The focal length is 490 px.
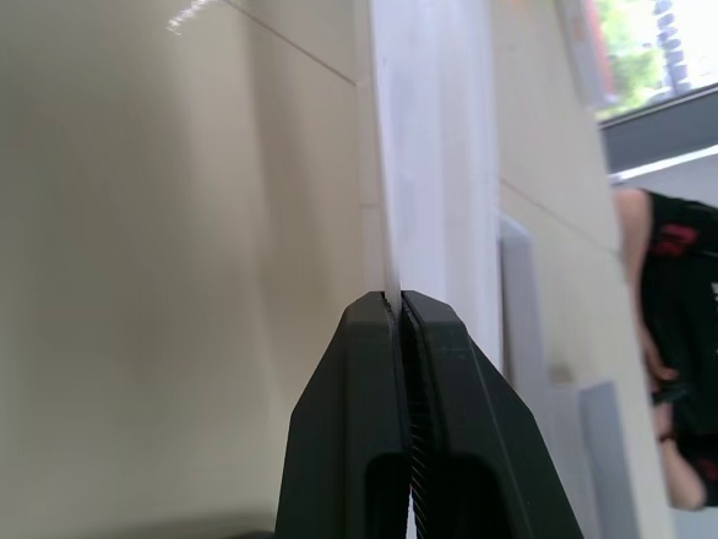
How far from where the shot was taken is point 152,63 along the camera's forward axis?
128mm

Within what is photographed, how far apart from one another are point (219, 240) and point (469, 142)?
0.115 meters

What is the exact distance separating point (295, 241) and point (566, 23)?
0.506 meters

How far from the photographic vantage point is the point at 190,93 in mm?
135

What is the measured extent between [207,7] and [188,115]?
0.040 m

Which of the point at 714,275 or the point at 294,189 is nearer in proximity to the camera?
the point at 294,189

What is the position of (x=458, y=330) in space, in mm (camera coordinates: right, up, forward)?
(16, -10, 77)

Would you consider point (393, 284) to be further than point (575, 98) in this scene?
No

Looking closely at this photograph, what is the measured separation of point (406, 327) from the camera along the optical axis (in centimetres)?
8.2

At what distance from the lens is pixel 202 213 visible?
5.17 inches

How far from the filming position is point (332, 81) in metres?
0.187

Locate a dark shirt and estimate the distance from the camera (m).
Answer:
(691, 337), 0.884 m

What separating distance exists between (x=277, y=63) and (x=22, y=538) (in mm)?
149

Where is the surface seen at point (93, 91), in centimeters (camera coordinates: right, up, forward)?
(-6.4, 4.3, 11.3)

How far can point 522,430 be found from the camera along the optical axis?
0.207 feet

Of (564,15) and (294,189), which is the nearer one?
(294,189)

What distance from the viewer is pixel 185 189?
5.07 inches

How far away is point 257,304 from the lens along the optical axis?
14.0cm
